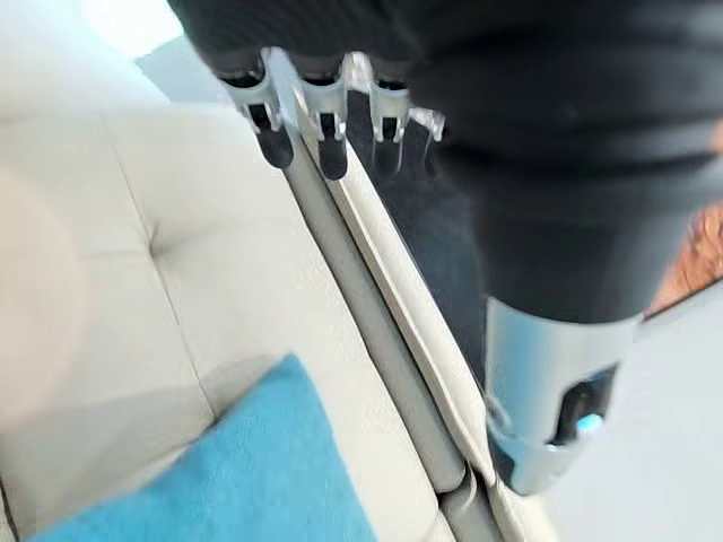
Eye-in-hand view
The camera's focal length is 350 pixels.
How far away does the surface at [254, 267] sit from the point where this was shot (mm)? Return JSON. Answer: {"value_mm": 406}
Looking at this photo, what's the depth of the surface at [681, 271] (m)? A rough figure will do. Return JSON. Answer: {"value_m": 0.62}
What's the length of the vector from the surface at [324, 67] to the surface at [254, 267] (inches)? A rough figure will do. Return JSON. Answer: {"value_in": 12}
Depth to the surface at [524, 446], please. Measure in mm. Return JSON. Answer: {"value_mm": 88}
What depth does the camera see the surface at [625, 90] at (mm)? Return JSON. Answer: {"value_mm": 43}
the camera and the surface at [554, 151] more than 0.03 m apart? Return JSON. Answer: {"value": true}
